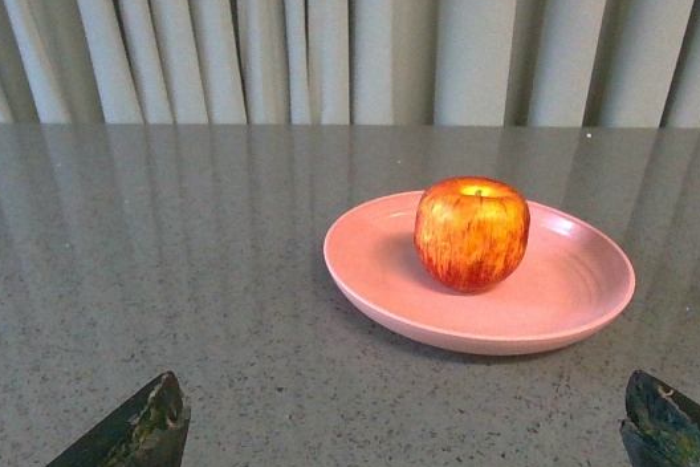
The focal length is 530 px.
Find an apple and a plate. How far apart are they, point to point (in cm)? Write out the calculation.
Apple: at (472, 219), depth ≈ 30.3 cm
Plate: at (573, 283), depth ≈ 34.6 cm
Difference across the image ≈ 8.5 cm
Depth difference = 34.6 - 30.3 = 4.3 cm
Straight-line distance = √(difference across the image² + depth difference²) = √(8.5² + 4.3²) = 9.5 cm
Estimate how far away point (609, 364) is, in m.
0.291
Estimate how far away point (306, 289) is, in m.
0.354
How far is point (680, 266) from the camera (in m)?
0.392
